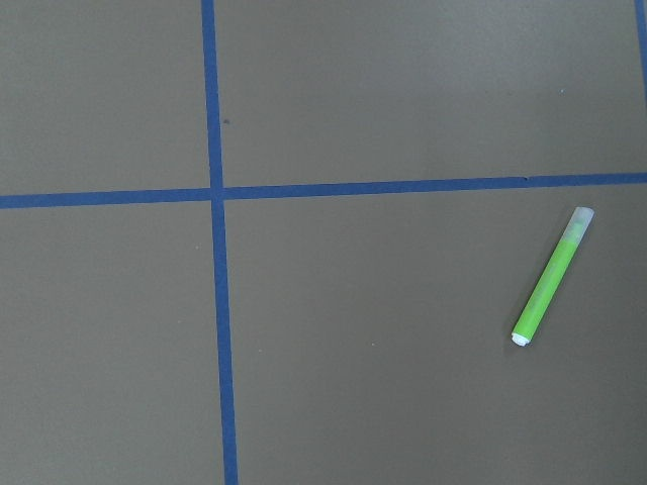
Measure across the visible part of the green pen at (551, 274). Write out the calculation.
True size ≈ 13.6 cm
Endpoints: (517, 344), (585, 207)
Apparent size = √((585 - 517)² + (344 - 207)²) = 153 px
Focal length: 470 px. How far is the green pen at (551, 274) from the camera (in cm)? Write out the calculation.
Distance = focal length · true size / apparent size = 470 · 13.6 / 153 = 41.8 cm
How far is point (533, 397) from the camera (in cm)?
40.2
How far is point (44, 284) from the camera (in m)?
0.36
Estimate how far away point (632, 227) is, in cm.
42.8
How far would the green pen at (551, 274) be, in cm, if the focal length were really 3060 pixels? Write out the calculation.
Distance = focal length · true size / apparent size = 3060 · 13.6 / 153 = 272.0 cm
